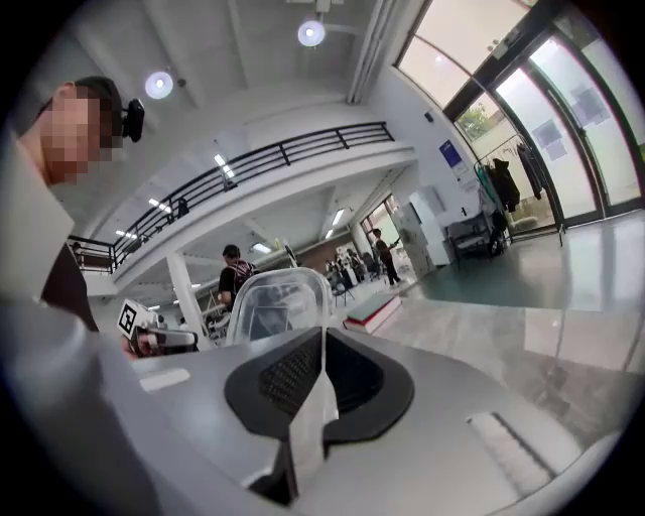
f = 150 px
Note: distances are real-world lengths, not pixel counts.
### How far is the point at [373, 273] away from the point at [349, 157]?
About 4.25 m.

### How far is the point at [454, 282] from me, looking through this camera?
Maybe 1.87 m.

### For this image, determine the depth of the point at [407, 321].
Looks like 0.53 m.

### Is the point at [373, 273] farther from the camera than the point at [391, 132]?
Yes

